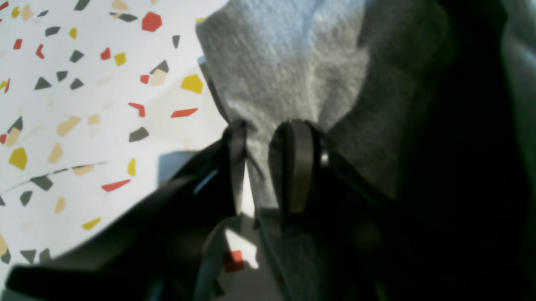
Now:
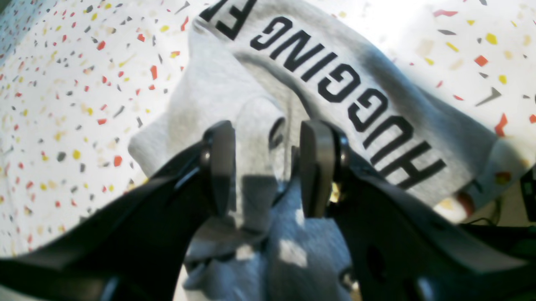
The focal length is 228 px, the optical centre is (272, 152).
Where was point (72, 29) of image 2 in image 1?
out of view
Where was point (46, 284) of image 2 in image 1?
on the gripper
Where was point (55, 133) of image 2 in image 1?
out of view
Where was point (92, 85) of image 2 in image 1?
out of view
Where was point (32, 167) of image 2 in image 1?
out of view
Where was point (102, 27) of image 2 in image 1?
out of view
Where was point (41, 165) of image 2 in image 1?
out of view
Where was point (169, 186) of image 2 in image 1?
on the gripper
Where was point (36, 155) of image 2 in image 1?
out of view
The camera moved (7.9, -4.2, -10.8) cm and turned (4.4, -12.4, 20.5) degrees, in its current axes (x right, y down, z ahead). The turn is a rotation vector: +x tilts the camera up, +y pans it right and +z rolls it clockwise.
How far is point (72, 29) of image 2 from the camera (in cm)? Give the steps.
In image 1: out of view, so can't triangulate
Depth: about 32.0 cm
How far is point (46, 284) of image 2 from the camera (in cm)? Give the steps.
In image 1: it moves with the camera, so can't triangulate
Depth: about 3.9 cm
